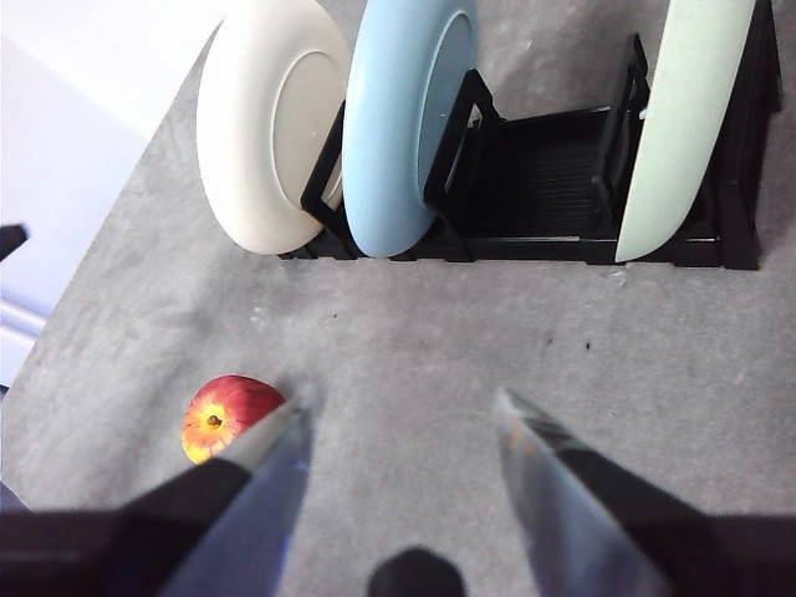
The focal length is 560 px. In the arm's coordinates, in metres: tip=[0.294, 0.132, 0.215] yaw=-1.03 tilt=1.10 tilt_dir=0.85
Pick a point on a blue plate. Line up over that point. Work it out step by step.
Blue plate: pixel (416, 50)
Where the gripper would land: (617, 567)
Gap right in the image ≈ -0.012 m
Gap up in the image ≈ 0.210 m
Image right, in the arm's axes = (cos(yaw), sin(yaw)) = (cos(-1.03), sin(-1.03)) = (0.515, -0.857)
Image up, in the arm's axes = (-sin(yaw), cos(yaw)) = (0.857, 0.515)
Move = gap right × image right + gap up × image up = -0.012 × (0.515, -0.857) + 0.210 × (0.857, 0.515) = (0.174, 0.118) m
New position = tip + move = (0.294, 0.132) + (0.174, 0.118) = (0.468, 0.250) m
Length of the move = √(0.174² + 0.118²) = 0.210 m
Already lined up (within 0.02 m)? 0.210 ≥ 0.02, so no
